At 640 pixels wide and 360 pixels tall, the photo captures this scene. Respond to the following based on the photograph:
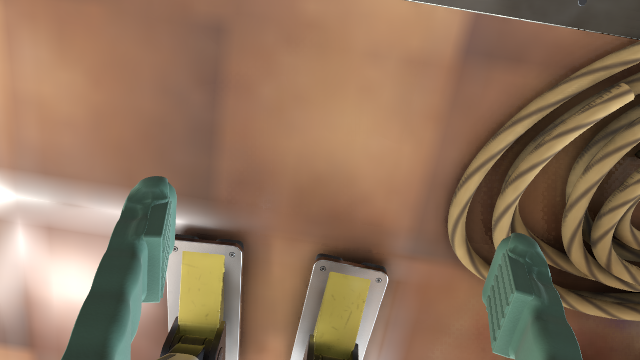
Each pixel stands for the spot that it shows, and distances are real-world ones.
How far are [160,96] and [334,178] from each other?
0.246m

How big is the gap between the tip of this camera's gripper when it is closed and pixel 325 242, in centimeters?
44.5

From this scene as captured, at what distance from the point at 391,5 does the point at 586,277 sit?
1.481ft

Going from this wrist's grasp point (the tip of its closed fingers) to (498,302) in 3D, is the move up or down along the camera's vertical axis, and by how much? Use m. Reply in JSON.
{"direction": "down", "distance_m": 0.018}

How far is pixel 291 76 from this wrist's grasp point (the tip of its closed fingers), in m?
0.393

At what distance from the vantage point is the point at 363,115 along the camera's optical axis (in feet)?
1.803

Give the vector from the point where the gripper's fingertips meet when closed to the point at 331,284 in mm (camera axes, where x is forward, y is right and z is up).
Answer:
(432, 10, -122)

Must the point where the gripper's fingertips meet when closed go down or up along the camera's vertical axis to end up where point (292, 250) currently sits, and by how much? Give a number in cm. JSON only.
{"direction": "down", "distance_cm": 7.7}

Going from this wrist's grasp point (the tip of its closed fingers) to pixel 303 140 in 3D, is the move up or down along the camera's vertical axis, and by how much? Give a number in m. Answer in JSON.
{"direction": "up", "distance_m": 0.075}

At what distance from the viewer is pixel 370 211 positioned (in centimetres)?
59.6

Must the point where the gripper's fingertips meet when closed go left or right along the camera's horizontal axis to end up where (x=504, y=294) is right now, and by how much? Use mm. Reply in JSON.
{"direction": "right", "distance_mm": 56}

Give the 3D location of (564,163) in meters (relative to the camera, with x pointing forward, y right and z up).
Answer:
(0.562, 0.317, 0.021)

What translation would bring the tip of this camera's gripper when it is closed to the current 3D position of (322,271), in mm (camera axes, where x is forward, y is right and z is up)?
(430, -2, -103)

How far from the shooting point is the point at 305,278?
638 millimetres

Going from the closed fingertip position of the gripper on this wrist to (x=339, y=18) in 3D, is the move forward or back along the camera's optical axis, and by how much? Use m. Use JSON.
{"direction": "forward", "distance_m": 0.335}

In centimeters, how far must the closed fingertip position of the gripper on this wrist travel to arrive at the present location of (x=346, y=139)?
39.5

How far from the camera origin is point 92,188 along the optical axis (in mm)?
599

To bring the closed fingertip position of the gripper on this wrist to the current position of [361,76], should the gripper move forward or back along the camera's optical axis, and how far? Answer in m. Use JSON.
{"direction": "forward", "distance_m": 0.357}

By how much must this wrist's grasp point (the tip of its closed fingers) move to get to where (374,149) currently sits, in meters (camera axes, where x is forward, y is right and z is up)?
(0.390, 0.065, 0.064)

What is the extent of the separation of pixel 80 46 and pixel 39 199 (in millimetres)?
228
